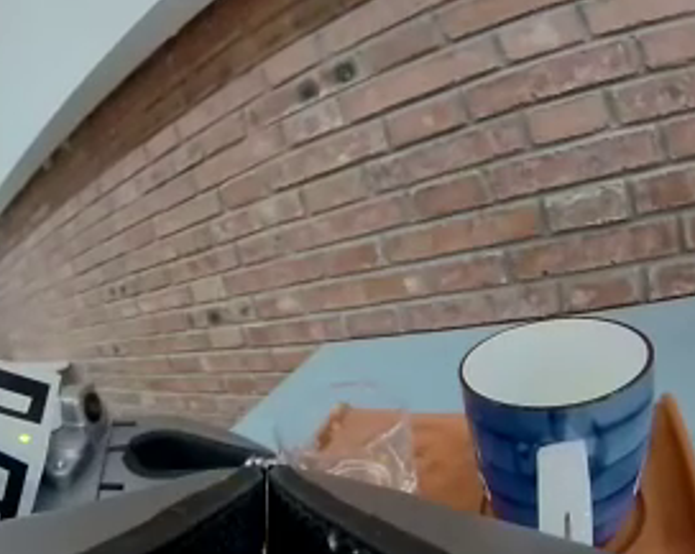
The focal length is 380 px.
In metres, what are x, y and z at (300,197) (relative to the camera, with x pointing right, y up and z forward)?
(-0.079, 0.138, 0.662)

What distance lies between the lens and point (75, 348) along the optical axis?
120.2cm

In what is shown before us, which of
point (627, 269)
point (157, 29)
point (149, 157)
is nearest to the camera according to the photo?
point (627, 269)

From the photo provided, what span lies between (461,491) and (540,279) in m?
0.414

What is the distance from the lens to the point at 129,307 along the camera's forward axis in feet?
3.177

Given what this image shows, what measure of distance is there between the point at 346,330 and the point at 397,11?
52.4 centimetres

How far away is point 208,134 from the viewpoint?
70.1cm

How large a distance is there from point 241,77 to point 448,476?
0.682 meters

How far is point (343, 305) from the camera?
0.685 metres

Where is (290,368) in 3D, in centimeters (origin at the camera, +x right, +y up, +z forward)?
(-11.4, -19.0, 77.7)

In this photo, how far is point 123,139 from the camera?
798 millimetres

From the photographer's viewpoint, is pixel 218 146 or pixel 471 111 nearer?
pixel 471 111

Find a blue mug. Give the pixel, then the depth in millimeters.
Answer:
[555, 425], 121 millimeters

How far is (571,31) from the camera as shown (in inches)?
17.26

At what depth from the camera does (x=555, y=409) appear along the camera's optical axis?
12.0 cm

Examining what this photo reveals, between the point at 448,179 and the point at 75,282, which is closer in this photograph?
the point at 448,179

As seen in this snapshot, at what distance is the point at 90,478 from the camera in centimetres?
15.4

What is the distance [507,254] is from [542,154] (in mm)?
145
